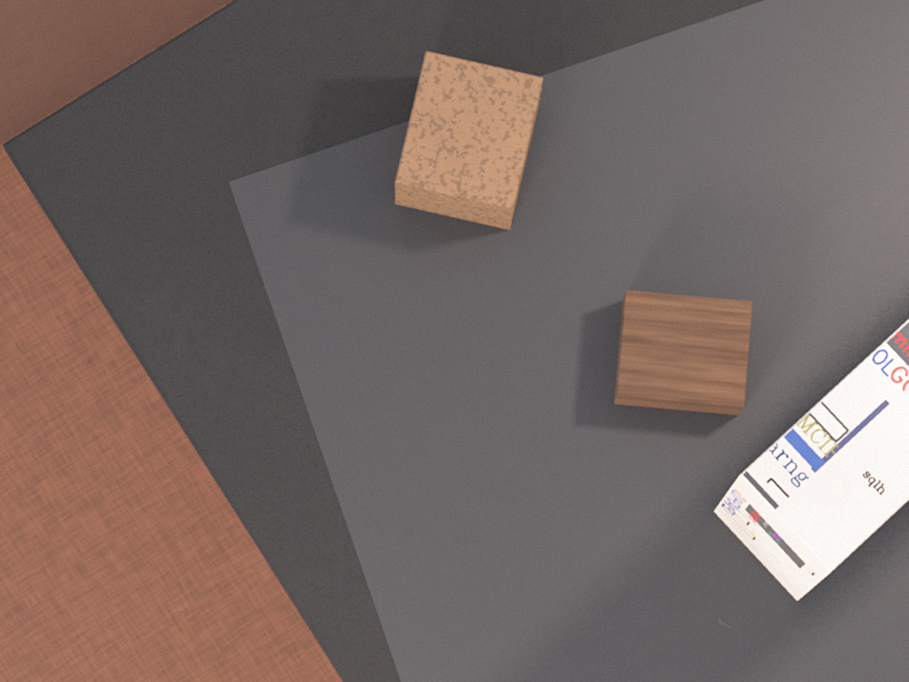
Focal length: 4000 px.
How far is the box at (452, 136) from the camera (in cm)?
195.0
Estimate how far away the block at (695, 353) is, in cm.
196.9
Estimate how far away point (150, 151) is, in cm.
201.0
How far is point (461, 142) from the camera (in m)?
1.950
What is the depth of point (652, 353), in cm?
196.6
